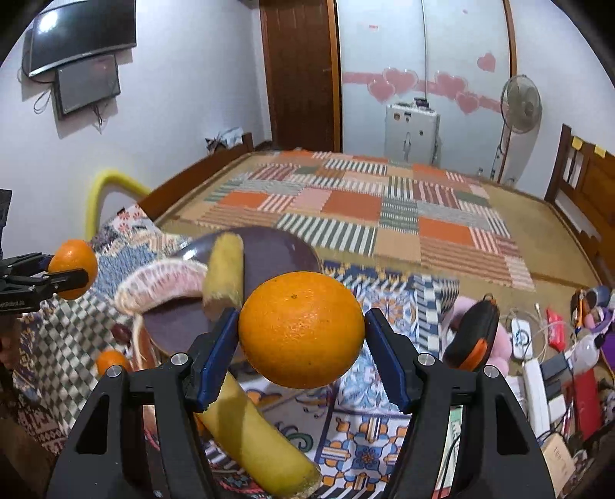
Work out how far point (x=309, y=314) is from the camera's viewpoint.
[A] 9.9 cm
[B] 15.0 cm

A

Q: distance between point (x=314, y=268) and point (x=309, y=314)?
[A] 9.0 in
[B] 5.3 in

B

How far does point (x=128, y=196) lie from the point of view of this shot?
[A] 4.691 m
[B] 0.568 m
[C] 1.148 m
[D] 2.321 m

C

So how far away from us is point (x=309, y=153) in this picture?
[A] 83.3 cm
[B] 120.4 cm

B

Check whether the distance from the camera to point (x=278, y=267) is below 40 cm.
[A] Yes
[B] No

A

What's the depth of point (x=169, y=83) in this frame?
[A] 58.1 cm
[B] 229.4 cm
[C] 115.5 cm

C

